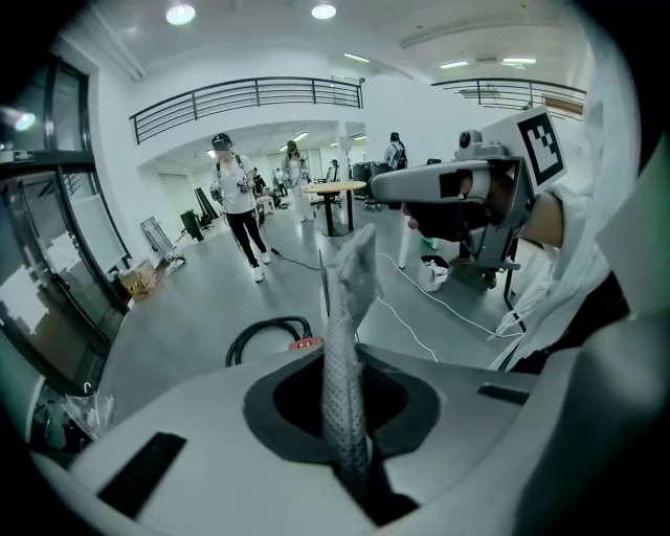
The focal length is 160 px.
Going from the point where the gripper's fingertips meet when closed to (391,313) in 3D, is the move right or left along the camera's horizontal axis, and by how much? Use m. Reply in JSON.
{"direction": "right", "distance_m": 0.448}

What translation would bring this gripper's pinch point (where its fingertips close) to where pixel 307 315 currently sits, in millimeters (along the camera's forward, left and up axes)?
(1193, 255, -365)

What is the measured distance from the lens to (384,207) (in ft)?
12.659

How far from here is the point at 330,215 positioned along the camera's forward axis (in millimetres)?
2605

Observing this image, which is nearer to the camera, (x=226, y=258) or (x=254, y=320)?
(x=254, y=320)

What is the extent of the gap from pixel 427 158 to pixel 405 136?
0.803 meters

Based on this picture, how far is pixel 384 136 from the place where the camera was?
3552 millimetres

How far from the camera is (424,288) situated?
139.3 cm

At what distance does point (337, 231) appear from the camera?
2.775m

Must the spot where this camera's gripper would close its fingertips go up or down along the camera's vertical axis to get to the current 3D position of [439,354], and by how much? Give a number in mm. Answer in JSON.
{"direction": "down", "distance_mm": 551}

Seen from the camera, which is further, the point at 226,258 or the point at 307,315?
the point at 226,258

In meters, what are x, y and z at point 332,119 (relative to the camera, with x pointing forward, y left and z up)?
(3.581, 0.111, 4.226)

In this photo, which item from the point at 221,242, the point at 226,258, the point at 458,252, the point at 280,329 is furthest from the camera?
the point at 221,242

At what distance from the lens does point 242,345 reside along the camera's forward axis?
3.472 ft

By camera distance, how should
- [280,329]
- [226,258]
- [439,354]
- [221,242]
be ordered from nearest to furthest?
[439,354] < [280,329] < [226,258] < [221,242]

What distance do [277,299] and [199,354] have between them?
0.886m

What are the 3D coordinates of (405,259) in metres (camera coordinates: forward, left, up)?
(1.701, -0.784, 0.085)

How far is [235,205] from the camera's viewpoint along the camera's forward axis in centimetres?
156.2

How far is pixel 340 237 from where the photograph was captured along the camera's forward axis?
258.1cm

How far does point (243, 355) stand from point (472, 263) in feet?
8.604

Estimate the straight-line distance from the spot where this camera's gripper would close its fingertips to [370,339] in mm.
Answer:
1111

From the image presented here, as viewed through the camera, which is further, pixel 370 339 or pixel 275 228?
pixel 275 228

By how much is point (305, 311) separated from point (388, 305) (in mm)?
737

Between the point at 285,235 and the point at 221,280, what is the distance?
4.726 feet

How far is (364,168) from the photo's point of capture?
13.312 feet

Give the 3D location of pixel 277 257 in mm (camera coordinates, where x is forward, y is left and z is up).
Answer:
(2214, 845, 140)

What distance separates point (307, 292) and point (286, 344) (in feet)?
1.872
